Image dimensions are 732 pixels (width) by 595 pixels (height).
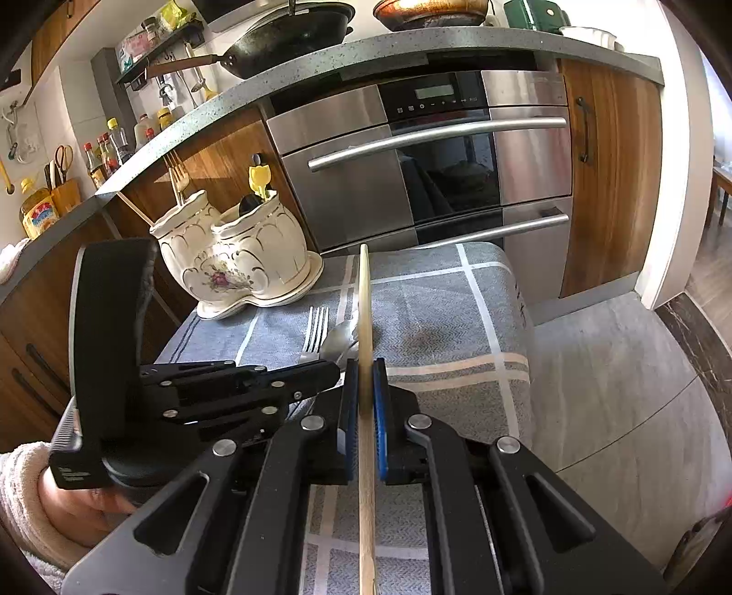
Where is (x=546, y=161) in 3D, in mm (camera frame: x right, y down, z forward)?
(385, -291, 444)

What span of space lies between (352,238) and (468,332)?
15.43 inches

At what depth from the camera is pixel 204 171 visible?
44.5cm

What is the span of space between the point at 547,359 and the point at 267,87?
91.9cm

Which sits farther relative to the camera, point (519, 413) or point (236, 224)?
point (236, 224)

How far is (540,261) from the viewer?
59.2cm

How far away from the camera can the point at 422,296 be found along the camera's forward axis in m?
0.26

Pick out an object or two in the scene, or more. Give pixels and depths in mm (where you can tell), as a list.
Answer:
- steel oven [439,160]: 463 mm
- cream floral ceramic utensil holder [229,256]: 262 mm
- grey tiled floor [618,389]
- wooden chopstick [365,298]: 149 mm
- yellow-topped utensil [259,181]: 279 mm
- gold fork [174,179]

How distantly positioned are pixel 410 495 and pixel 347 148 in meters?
0.50

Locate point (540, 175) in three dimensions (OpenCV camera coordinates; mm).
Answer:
(376, -264, 466)

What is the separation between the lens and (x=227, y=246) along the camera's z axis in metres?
0.26

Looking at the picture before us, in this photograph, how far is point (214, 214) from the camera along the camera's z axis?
0.920 ft

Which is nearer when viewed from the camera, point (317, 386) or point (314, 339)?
point (317, 386)

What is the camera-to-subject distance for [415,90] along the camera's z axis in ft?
1.24

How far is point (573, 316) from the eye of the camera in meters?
0.74

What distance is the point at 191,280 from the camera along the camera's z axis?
10.97 inches

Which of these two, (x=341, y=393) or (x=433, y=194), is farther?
(x=433, y=194)

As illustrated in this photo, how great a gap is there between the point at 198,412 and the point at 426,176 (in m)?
0.51
